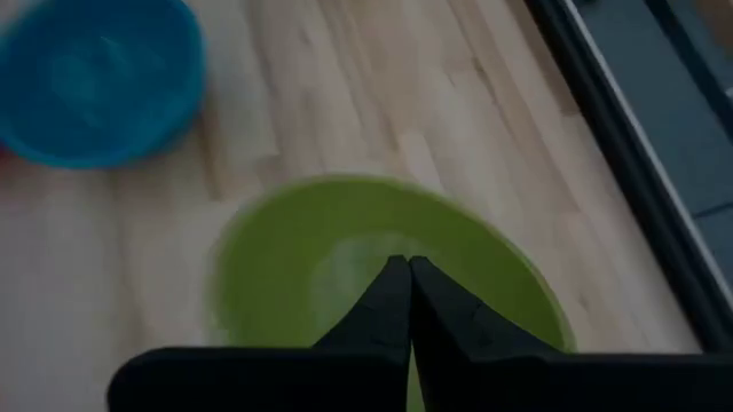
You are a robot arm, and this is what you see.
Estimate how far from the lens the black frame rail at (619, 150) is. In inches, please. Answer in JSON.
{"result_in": 11.4}
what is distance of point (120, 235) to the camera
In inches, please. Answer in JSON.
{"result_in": 11.8}
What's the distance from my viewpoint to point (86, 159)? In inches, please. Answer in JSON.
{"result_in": 9.6}
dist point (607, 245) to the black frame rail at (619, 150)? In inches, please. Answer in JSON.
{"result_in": 3.0}
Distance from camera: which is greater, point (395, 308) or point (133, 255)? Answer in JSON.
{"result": "point (133, 255)"}
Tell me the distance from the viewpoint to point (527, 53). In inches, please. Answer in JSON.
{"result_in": 12.8}
